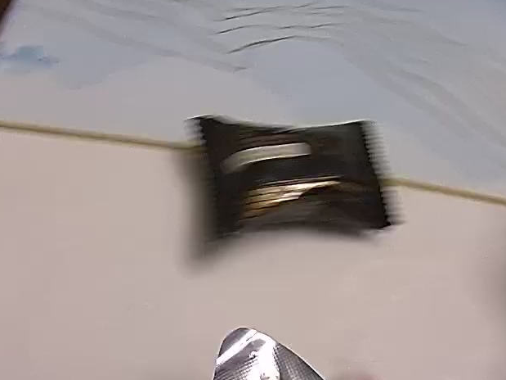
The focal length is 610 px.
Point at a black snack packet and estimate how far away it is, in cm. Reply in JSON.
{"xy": [292, 186], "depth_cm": 23.1}
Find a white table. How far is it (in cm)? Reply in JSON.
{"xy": [83, 288], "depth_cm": 23.3}
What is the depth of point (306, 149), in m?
0.24
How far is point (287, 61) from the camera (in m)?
0.29
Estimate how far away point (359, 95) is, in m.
0.29
